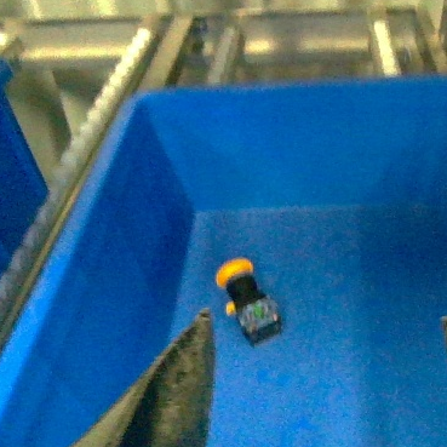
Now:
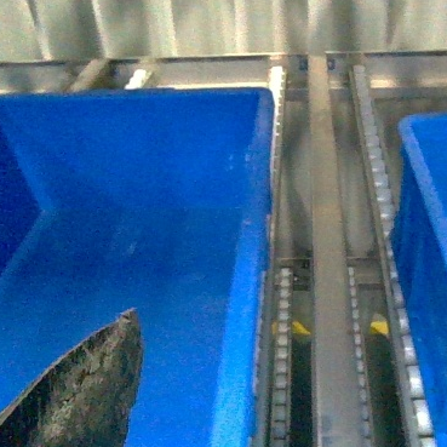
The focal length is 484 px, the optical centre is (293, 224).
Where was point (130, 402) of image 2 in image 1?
on the gripper
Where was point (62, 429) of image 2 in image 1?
on the gripper
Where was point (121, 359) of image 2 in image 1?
on the gripper
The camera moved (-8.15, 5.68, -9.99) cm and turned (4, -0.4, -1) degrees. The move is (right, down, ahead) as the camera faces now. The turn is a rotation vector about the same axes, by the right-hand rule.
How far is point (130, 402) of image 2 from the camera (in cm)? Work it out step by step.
Same point in image 1: it moves with the camera, so can't triangulate
Depth: about 9.7 cm
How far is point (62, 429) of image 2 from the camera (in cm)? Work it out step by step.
Same point in image 1: it moves with the camera, so can't triangulate
Depth: about 7.3 cm
